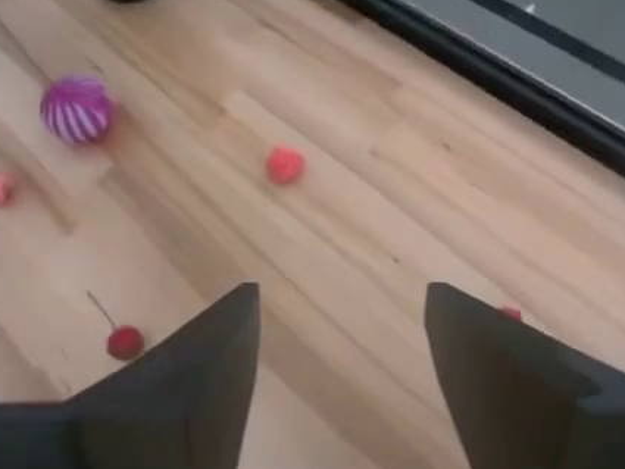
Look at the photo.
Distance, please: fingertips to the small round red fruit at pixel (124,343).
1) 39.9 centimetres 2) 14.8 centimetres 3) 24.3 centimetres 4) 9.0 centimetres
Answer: 3
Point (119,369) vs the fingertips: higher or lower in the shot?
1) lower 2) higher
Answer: 1
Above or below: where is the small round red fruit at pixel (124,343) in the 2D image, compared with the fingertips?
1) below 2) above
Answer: 1
